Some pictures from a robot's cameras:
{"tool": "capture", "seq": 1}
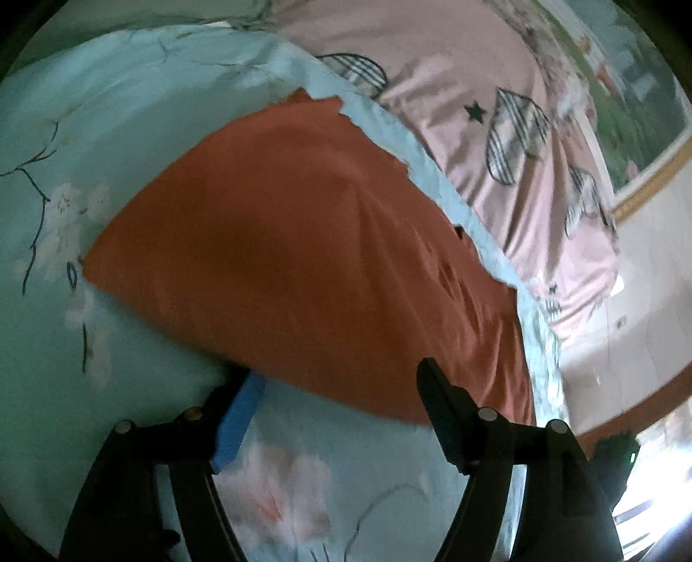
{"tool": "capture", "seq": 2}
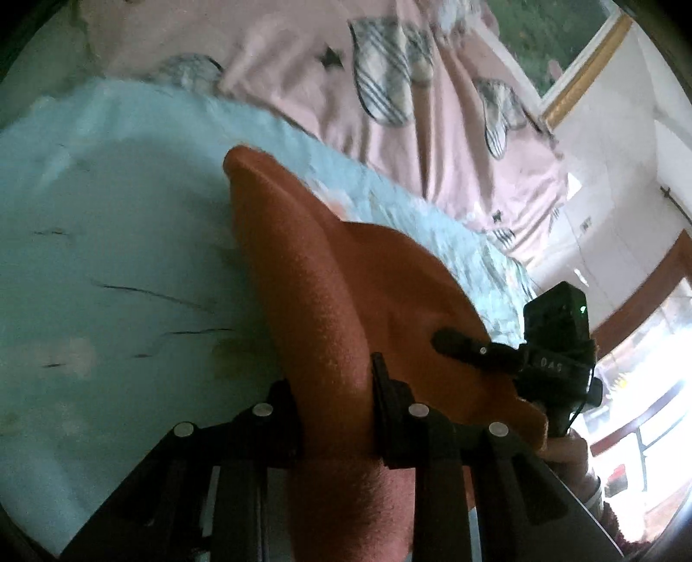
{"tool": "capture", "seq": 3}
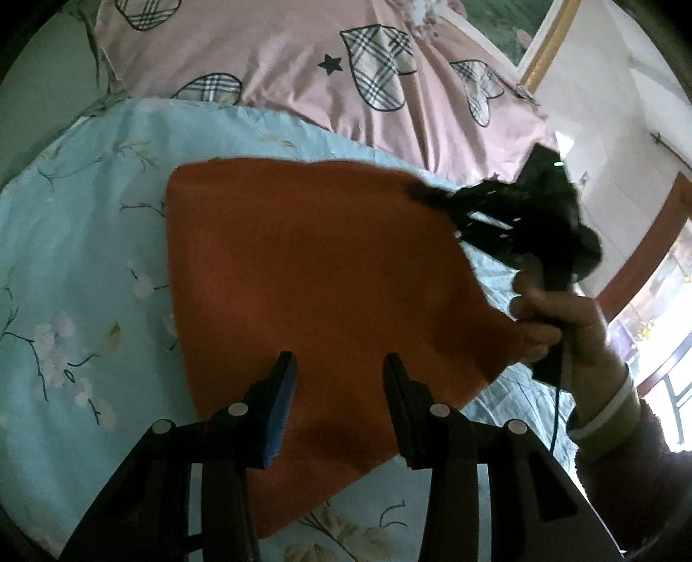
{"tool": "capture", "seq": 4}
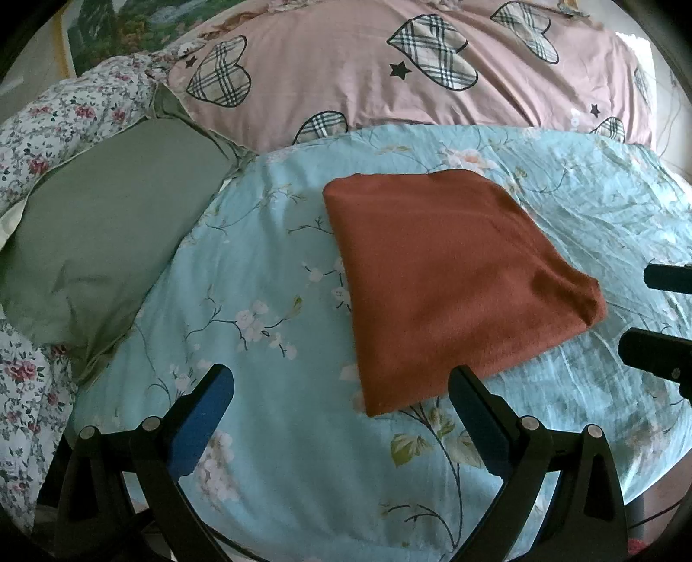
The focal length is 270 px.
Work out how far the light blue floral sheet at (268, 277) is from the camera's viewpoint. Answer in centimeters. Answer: 32.3
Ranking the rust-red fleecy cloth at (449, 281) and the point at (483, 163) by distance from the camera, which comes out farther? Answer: point at (483, 163)
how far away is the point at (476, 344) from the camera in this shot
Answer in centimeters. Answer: 18.2
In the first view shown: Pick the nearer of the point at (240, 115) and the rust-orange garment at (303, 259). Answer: rust-orange garment at (303, 259)
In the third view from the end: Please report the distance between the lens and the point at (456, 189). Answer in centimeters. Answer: 54.1
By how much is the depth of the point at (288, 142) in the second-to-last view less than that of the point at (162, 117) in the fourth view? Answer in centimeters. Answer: 6.4
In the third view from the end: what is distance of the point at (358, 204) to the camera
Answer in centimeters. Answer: 39.4
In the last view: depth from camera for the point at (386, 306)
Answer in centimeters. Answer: 21.1
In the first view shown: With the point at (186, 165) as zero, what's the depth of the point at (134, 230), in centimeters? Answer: -2.3
